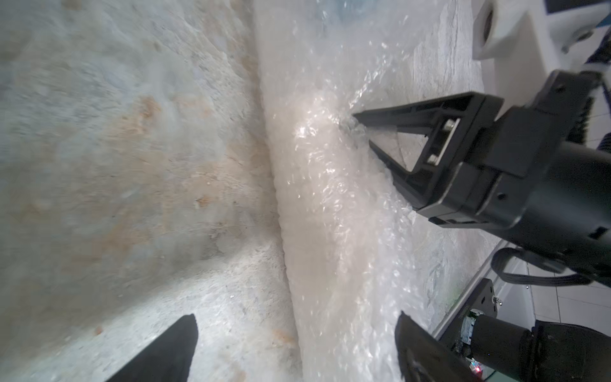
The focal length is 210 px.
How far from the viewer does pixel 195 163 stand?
13.8 centimetres

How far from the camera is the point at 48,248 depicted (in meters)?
0.104

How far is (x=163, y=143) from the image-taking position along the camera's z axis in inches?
5.10

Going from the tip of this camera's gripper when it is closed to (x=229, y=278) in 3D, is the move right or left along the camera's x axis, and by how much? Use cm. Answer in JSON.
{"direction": "left", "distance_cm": 4.8}

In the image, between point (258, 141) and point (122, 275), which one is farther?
point (258, 141)

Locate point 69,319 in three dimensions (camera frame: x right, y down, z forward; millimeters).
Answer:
(-116, 59, 107)

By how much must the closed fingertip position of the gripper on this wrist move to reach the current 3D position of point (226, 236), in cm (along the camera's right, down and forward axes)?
(-5.1, -2.4, 5.2)

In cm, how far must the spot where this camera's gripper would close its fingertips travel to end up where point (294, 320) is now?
9.5

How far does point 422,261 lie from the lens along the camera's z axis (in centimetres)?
28.8

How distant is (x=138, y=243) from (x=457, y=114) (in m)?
0.204

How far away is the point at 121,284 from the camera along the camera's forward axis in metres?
0.118

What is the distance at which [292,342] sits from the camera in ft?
0.572

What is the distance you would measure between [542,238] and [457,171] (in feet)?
0.189

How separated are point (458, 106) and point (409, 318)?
13.1cm

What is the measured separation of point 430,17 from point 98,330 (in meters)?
0.463

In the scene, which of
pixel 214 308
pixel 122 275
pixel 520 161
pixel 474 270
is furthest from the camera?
pixel 474 270

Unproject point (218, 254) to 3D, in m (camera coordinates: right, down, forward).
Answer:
(-0.055, 0.037, 0.145)

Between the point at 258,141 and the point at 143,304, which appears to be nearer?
the point at 143,304

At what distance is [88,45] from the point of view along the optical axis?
11.3 centimetres

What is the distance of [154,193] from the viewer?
0.417 ft

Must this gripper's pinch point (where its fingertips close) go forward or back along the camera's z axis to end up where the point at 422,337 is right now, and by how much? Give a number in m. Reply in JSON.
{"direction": "back", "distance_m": 0.020}

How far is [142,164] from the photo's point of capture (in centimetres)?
12.4

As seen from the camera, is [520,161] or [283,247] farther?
[283,247]

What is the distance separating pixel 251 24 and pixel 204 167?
0.108 m

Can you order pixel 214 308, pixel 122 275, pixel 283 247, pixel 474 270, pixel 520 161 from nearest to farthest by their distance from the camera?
pixel 520 161 < pixel 122 275 < pixel 214 308 < pixel 283 247 < pixel 474 270

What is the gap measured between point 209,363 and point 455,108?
22.8 cm

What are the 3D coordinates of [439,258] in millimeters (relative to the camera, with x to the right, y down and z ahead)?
(206, 86, 314)
